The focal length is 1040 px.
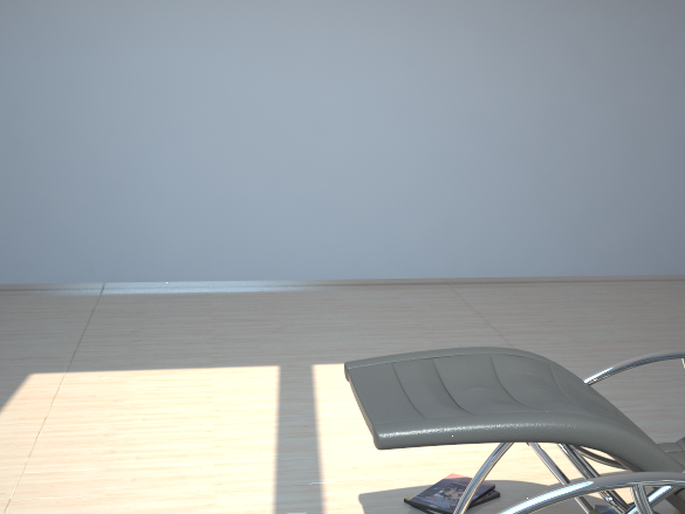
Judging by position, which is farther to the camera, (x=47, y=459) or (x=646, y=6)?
(x=646, y=6)

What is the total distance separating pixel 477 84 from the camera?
7.27 meters

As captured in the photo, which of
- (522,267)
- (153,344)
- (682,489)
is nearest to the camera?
(682,489)

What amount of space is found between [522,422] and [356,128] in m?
4.83

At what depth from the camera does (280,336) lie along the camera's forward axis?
19.9ft

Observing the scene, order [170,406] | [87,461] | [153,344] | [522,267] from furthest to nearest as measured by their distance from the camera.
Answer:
1. [522,267]
2. [153,344]
3. [170,406]
4. [87,461]

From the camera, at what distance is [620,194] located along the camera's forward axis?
7.56 metres

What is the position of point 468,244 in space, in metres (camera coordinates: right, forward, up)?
(0.92, 7.48, 0.09)

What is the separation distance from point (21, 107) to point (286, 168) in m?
1.76

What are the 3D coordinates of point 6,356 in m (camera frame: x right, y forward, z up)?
(-1.74, 5.62, -0.51)

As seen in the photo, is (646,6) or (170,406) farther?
(646,6)

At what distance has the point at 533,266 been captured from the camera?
24.9ft

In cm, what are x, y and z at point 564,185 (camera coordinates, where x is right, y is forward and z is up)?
(163, 749, 52)

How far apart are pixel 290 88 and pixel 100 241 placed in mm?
1643

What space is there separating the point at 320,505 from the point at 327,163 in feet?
12.3

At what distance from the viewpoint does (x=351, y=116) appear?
23.6 ft

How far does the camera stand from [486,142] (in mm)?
7356

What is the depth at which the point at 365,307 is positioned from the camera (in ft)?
22.2

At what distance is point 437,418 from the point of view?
2.62m

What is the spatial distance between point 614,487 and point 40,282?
5478 millimetres

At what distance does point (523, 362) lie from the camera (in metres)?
3.12

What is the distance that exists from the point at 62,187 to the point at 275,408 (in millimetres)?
2930
